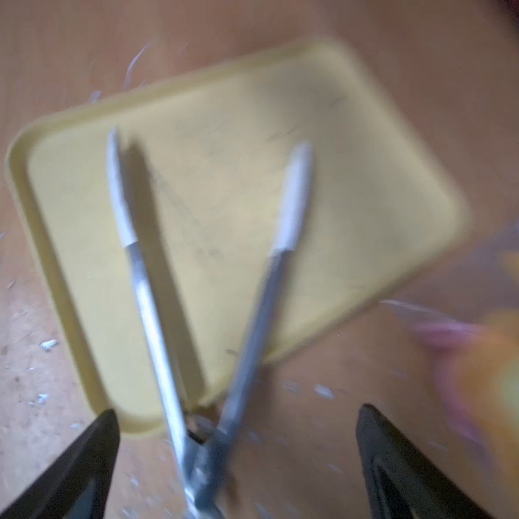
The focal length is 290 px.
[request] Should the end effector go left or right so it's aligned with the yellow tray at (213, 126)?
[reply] left
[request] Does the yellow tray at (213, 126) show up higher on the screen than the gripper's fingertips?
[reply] yes
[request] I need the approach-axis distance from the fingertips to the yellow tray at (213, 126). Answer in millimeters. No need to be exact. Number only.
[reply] 214
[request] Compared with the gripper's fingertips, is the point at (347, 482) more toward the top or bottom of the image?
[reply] bottom
